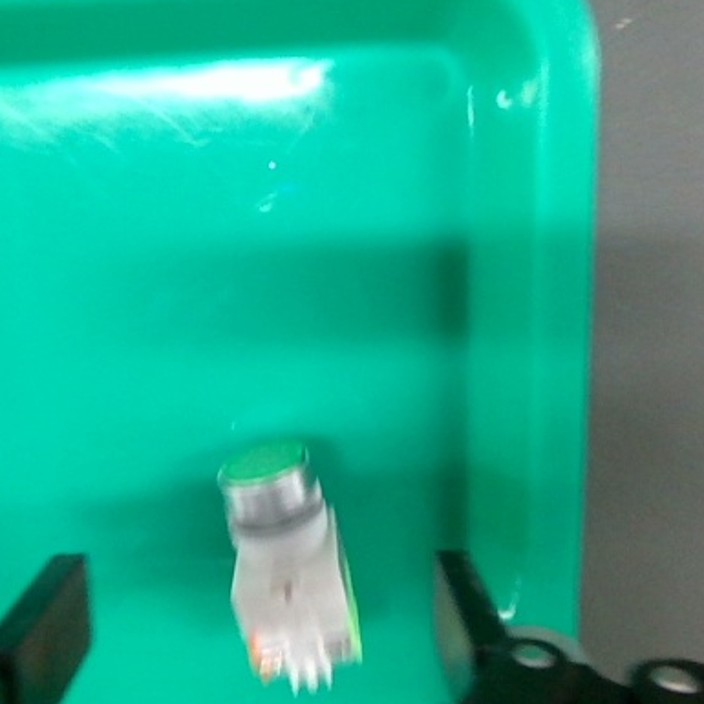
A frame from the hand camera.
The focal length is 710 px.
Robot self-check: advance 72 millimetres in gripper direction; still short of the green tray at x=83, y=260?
nope
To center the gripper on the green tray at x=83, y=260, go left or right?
left
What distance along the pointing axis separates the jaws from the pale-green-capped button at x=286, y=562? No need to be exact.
approximately 1 inch
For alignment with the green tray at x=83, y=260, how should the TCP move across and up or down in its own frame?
53 millimetres to the left / 81 millimetres up
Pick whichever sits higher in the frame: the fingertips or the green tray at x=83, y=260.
the green tray at x=83, y=260
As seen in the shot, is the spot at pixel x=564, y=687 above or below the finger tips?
below
